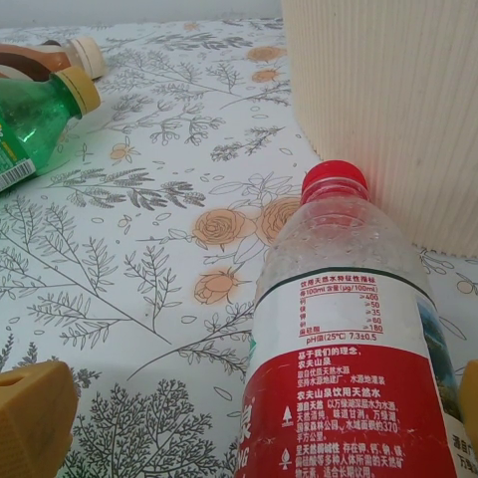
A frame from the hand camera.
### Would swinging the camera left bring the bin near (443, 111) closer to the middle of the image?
No

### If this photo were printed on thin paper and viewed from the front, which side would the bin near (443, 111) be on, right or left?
Right

